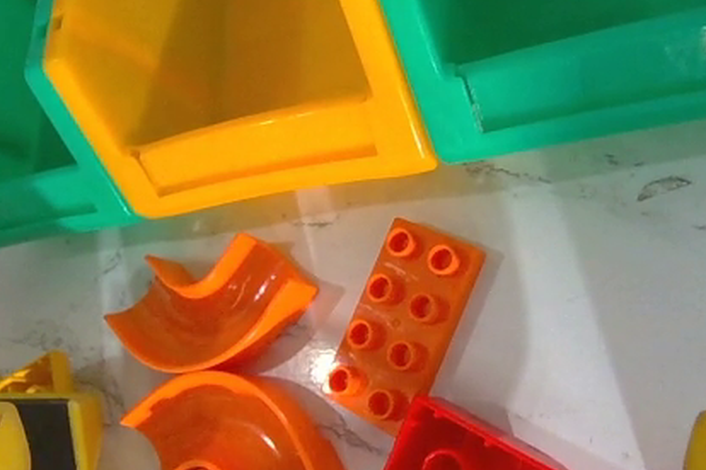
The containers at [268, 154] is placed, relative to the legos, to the left in this shot.
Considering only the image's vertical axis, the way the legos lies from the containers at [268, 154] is down.
